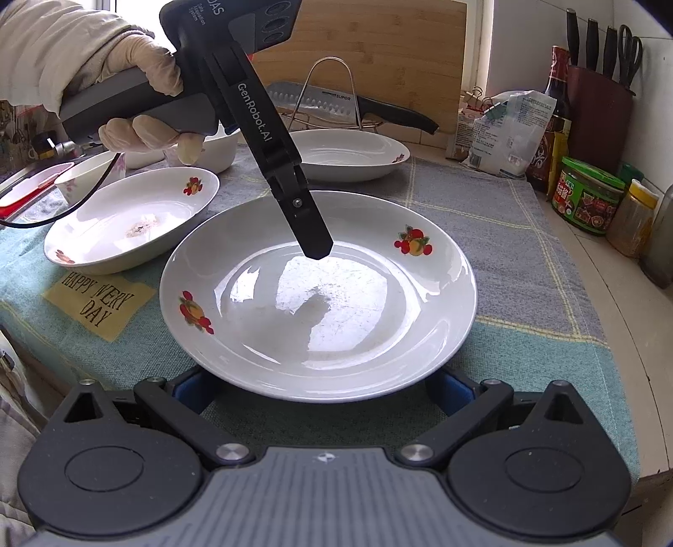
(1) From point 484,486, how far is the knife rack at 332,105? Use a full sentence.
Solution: Measured in 3D, the distance from point 484,486 to the knife rack at 332,105 is 501 millimetres.
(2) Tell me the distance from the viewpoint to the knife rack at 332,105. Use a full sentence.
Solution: The camera sees the knife rack at 332,105 at a depth of 429 millimetres.
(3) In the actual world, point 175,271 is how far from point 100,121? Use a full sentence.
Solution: The real-world distance between point 175,271 and point 100,121 is approximately 123 millimetres.
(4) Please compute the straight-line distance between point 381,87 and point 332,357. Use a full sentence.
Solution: From point 381,87 to point 332,357 it is 436 millimetres.
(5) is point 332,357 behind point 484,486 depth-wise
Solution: yes
